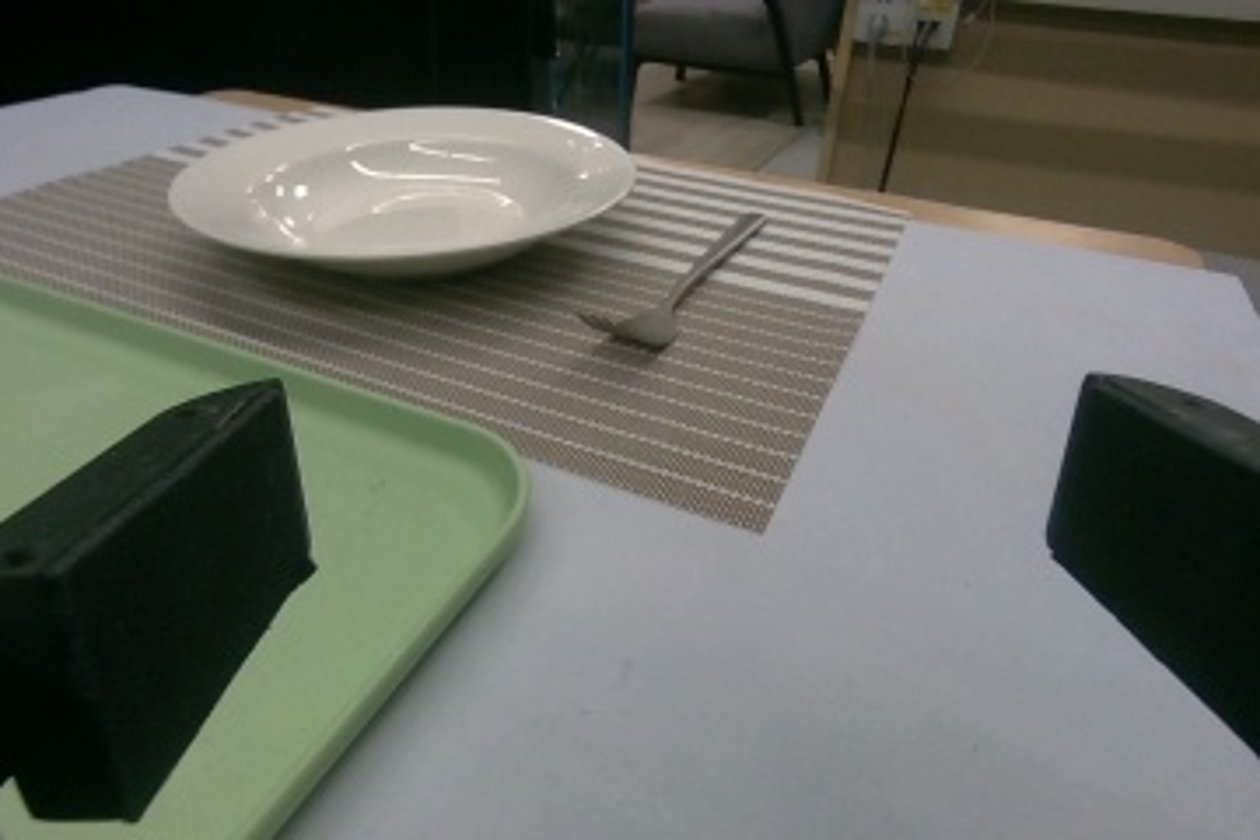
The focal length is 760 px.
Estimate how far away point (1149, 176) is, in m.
1.333
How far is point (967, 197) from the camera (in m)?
1.461
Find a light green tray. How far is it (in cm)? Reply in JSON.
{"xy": [26, 376], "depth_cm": 26.9}
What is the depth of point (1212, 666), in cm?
6.4
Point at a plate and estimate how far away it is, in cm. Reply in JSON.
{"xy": [404, 190], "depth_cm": 41.6}
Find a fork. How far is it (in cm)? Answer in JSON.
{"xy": [652, 327], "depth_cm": 30.8}
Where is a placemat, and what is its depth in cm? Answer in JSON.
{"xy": [680, 425], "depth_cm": 26.0}
